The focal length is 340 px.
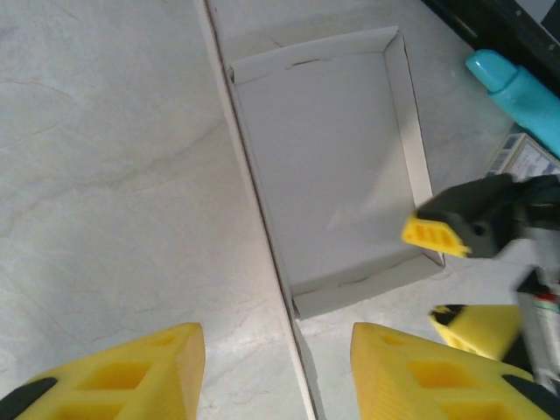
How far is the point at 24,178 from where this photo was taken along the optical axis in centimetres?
25.0

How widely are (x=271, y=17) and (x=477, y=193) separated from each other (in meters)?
0.199

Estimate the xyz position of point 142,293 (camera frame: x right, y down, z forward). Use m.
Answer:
(-0.107, 0.066, 0.276)

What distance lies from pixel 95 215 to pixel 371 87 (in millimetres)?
244

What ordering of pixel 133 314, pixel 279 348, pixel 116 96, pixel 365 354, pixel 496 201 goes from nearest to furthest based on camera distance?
1. pixel 365 354
2. pixel 496 201
3. pixel 116 96
4. pixel 133 314
5. pixel 279 348

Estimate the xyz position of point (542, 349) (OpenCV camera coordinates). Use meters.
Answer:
(0.121, 0.063, 0.154)

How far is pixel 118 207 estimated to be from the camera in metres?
0.265

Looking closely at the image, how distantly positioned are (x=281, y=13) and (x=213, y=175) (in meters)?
0.138

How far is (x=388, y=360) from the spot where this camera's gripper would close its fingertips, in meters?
0.033

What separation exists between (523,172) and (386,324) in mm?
183

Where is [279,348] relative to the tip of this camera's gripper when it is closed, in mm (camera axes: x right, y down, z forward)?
(3, 86, 210)

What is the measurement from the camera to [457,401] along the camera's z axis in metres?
0.058

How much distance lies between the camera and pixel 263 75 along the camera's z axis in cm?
27.1

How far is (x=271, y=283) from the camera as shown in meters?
0.294

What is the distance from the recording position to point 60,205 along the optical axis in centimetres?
25.7

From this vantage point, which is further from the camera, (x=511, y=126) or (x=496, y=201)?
(x=511, y=126)

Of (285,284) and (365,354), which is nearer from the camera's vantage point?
(365,354)

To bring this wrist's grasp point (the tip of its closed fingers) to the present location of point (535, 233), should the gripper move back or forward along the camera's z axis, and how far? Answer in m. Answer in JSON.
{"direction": "forward", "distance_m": 0.052}

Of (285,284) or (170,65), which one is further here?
(285,284)

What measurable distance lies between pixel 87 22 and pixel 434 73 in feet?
0.915

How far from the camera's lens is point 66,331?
0.269 metres

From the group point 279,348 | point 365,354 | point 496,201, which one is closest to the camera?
point 365,354

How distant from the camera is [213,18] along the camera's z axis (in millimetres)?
259

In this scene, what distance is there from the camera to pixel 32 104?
9.66 inches

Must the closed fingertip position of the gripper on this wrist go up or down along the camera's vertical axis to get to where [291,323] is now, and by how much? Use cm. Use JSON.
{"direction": "down", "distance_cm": 6.1}

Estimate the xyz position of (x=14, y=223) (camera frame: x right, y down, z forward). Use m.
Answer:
(-0.194, 0.009, 0.253)
